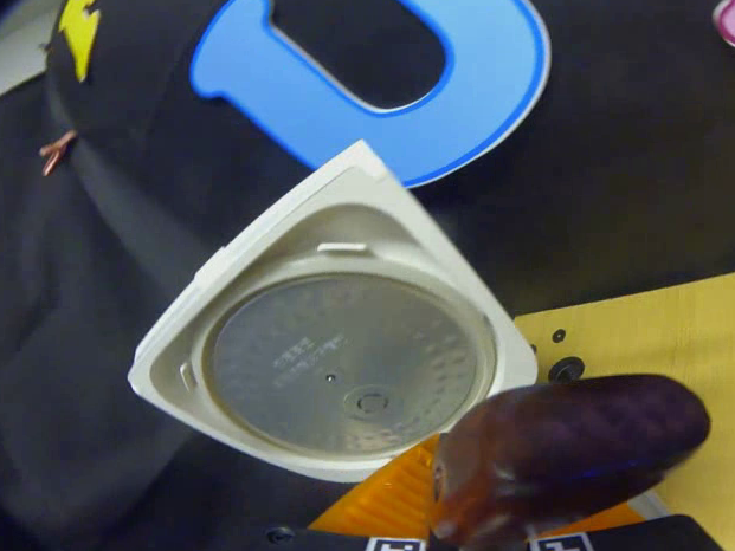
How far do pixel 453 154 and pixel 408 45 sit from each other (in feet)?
0.38

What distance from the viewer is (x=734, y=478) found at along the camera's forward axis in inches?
6.83

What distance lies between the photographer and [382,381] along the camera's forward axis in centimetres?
24.6

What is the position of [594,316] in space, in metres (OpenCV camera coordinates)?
(0.339, 0.073, 0.497)

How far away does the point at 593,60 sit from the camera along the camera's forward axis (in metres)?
0.20

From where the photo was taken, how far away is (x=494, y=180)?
1.089 feet

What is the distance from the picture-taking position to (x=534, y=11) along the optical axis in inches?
7.14

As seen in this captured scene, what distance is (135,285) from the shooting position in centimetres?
55.9

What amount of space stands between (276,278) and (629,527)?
7.19 inches

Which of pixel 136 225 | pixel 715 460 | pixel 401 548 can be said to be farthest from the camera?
pixel 136 225

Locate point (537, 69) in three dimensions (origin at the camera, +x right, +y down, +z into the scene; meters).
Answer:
(0.114, -0.175, 0.220)

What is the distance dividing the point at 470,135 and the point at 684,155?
19.3 cm

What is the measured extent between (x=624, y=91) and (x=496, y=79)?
0.330 feet

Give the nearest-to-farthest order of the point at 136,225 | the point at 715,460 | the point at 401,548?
the point at 401,548 → the point at 715,460 → the point at 136,225

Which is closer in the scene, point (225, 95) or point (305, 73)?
point (305, 73)

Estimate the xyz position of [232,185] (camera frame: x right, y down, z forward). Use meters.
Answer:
(-0.169, -0.120, 0.431)

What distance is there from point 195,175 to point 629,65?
45.7 centimetres

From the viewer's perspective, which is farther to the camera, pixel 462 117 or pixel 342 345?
pixel 462 117

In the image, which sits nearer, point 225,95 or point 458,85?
point 458,85

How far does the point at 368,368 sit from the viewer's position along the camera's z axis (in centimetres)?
23.8

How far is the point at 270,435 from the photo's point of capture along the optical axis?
0.901 ft

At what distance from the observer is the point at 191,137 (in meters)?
0.38

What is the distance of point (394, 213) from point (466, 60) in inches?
6.80
